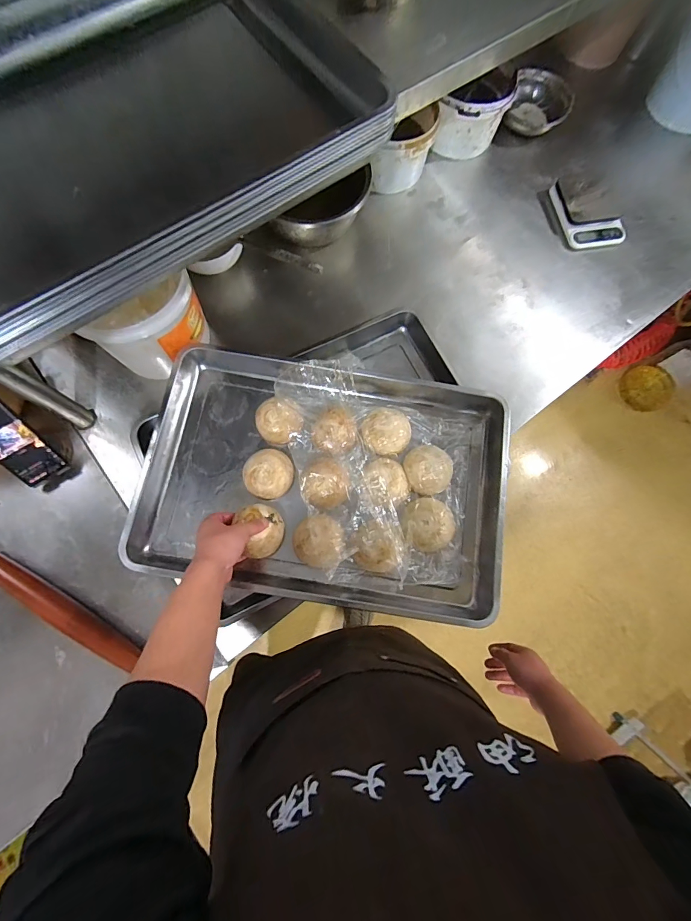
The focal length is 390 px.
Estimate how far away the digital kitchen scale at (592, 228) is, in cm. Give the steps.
Edges: (547, 192), (626, 238)
Real span ≈ 20.9 cm
Span in the image = √((626 - 547)² + (238 - 192)²) = 91 px
Depth = focal length · real span / span in the image = 390 · 20.9 / 91 = 89.6 cm
